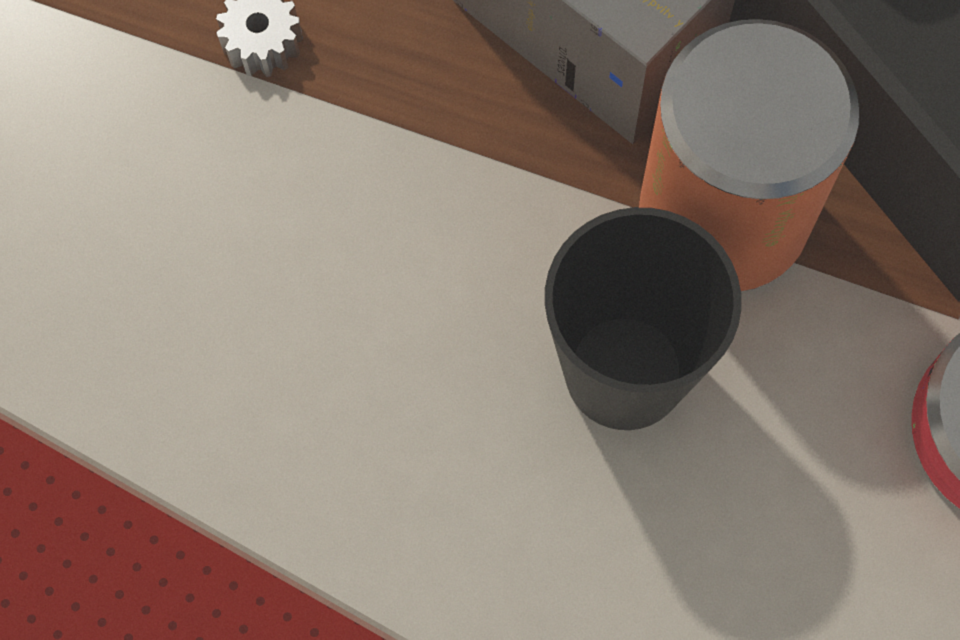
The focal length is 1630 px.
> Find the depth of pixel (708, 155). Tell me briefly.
Pixel (708, 155) has a depth from the camera of 0.599 meters.
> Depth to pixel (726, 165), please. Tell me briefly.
The camera's distance to pixel (726, 165) comes out to 0.597 meters.
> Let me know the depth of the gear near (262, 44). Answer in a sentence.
From where the picture was taken, the gear near (262, 44) is about 0.721 meters away.
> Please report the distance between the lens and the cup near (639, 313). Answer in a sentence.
Relative to the camera, the cup near (639, 313) sits at a depth of 0.685 meters.
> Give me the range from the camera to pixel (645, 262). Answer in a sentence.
From the viewpoint of this photo, pixel (645, 262) is 0.644 meters away.
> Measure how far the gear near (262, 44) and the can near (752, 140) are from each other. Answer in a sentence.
The straight-line distance between the gear near (262, 44) and the can near (752, 140) is 0.237 meters.
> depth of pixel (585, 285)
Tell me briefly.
The distance between the lens and pixel (585, 285) is 0.648 meters.
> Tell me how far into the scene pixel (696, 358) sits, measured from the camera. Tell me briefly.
The distance from the camera to pixel (696, 358) is 0.651 meters.
